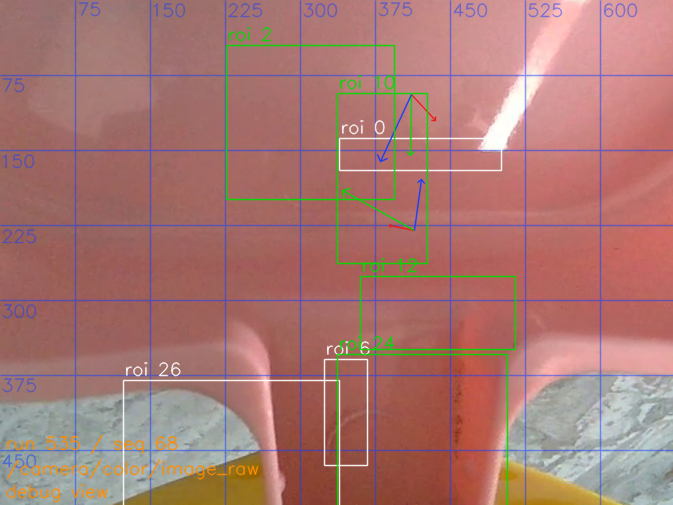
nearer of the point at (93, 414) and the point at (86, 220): The point at (86, 220).
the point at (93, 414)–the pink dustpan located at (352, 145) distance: 8.5 centimetres.
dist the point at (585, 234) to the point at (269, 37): 5.4 centimetres.
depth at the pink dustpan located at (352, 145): 8.4 centimetres.
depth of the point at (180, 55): 8.0 centimetres.
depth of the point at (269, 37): 7.9 centimetres.
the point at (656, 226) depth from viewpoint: 7.8 centimetres.
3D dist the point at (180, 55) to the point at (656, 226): 7.3 centimetres.
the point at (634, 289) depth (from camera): 6.7 centimetres.
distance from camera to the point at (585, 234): 8.0 centimetres.
